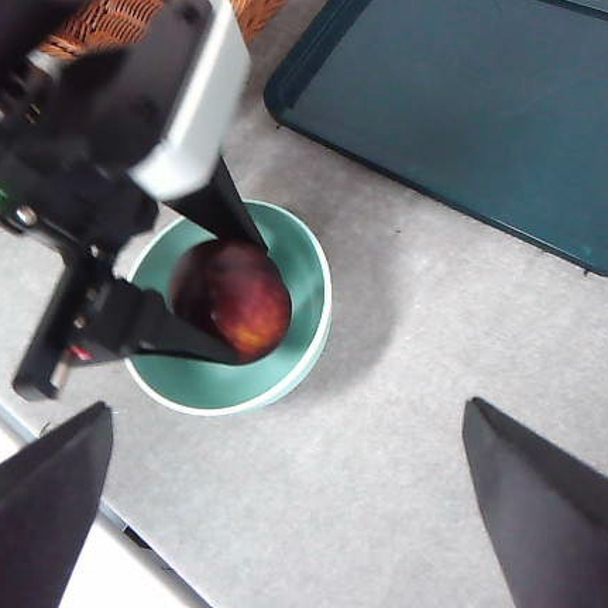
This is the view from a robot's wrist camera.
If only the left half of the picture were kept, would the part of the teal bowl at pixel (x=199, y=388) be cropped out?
no
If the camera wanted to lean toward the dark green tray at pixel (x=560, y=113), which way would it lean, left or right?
right
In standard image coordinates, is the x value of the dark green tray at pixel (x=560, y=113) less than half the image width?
no
